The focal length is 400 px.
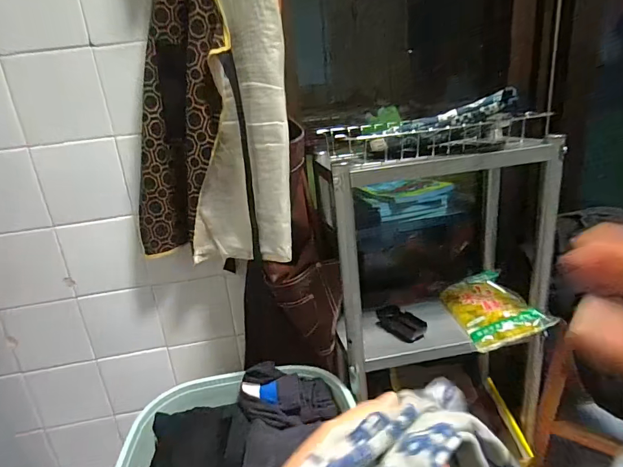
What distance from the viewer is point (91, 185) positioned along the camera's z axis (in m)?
0.717

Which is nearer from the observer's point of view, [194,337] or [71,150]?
[71,150]

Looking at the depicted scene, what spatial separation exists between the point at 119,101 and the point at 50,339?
503 mm

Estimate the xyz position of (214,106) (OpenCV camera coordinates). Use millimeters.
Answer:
(-163, -211, 653)

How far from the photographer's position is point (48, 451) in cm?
83.9

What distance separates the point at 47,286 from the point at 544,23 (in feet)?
3.680

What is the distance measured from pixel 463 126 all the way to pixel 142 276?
657 millimetres

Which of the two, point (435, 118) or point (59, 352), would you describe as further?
point (59, 352)

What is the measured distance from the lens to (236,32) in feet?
2.028

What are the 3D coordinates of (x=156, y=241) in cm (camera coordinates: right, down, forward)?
(-29.1, 1.5, 72.4)

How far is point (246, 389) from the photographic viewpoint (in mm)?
783

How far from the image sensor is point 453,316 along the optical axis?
830 mm

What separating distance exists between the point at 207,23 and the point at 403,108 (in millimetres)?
531

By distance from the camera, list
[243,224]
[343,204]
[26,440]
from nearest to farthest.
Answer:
1. [343,204]
2. [243,224]
3. [26,440]

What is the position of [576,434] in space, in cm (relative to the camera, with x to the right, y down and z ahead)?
(54.2, 41.4, 85.2)

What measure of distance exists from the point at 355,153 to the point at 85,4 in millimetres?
530

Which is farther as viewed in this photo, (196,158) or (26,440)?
(26,440)

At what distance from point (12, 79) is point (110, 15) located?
196 mm

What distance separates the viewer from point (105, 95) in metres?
0.681

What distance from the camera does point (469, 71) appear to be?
0.863 m

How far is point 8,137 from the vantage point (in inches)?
25.75

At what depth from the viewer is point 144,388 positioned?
1060mm

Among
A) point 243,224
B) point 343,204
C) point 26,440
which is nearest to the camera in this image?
point 343,204
